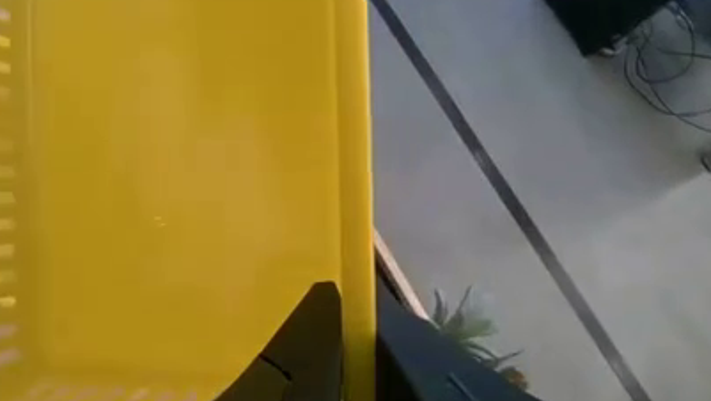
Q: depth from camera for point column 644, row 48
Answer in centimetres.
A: ~305.9cm
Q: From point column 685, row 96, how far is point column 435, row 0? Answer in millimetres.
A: ~1454mm
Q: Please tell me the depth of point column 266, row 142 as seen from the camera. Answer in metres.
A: ~0.171m
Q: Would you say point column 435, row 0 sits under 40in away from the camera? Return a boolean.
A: false
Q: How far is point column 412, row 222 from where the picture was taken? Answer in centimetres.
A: ~188.2cm
